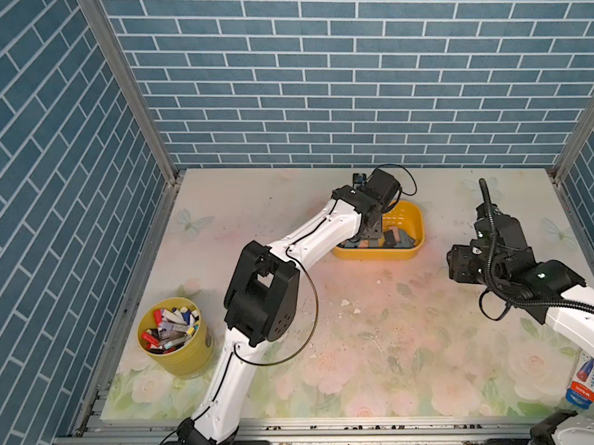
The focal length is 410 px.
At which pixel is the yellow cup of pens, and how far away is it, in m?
(170, 331), 0.806 m
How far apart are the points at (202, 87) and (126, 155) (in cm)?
26.2
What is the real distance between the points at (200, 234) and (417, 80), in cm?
69.6
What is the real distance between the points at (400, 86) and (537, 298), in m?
0.665
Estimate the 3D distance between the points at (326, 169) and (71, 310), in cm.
72.2
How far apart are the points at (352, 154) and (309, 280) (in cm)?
72.7
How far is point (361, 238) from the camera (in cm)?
89.2
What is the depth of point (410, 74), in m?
1.013
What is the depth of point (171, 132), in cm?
115.8
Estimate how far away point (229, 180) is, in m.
1.217
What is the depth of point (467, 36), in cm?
94.0
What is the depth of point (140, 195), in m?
1.110
